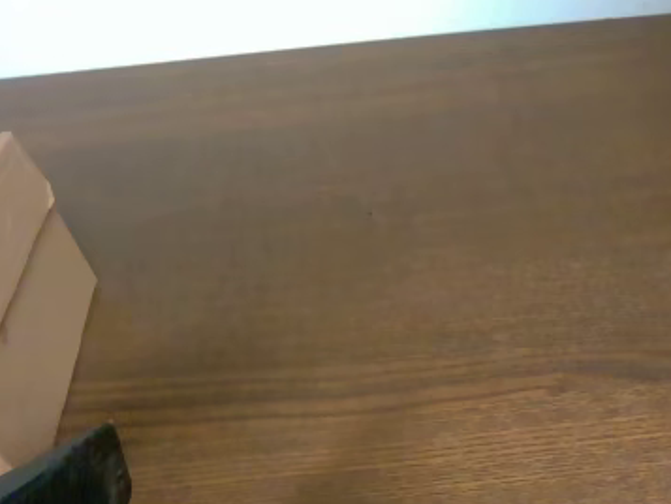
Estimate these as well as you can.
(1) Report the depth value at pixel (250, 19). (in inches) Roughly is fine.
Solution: About 23 inches.
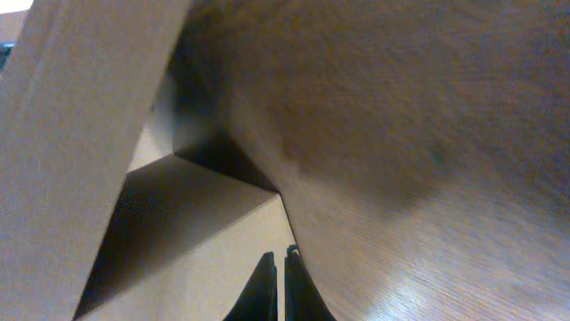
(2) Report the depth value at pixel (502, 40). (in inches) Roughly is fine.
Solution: About 2 inches.
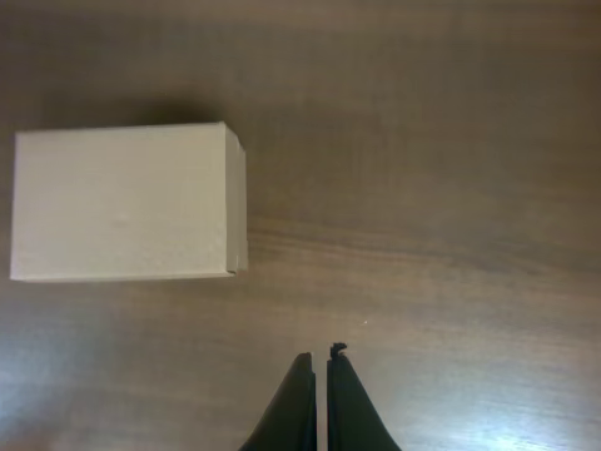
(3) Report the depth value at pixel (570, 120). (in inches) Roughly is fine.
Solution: About 18 inches.
